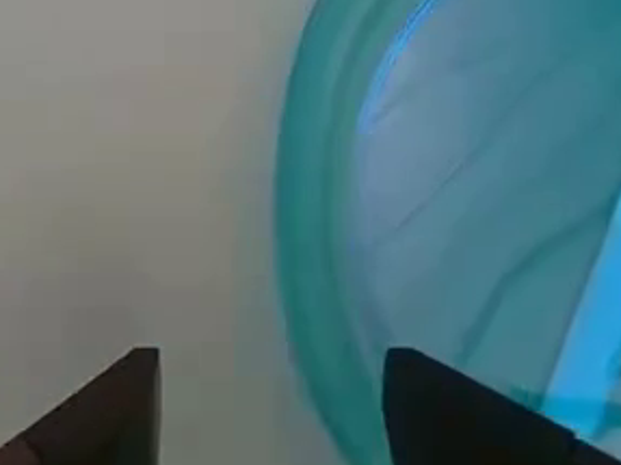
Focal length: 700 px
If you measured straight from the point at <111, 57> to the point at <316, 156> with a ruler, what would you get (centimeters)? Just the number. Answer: 3.9
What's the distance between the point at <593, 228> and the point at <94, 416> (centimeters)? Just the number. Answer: 10.2
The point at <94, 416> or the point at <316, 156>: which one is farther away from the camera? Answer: point at <316, 156>
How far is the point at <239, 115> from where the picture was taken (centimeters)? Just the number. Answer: 12.1
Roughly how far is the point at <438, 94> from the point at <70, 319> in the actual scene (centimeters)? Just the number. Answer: 7.7
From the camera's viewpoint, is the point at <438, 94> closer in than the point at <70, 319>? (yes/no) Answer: No.
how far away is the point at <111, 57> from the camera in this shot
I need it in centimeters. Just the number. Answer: 11.6
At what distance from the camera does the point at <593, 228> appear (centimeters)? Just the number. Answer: 13.9
